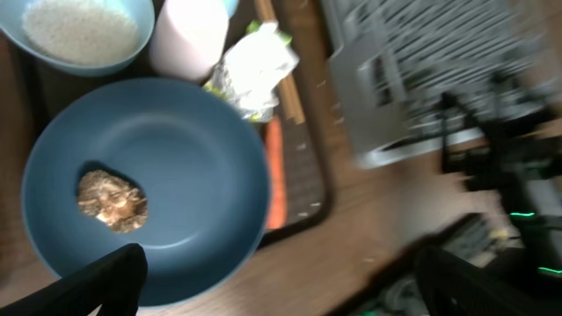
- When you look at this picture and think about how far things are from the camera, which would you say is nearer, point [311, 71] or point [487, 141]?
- point [487, 141]
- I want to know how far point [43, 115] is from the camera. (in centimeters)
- 26.2 cm
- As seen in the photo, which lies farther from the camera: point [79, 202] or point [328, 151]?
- point [328, 151]
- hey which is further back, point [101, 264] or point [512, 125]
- point [512, 125]
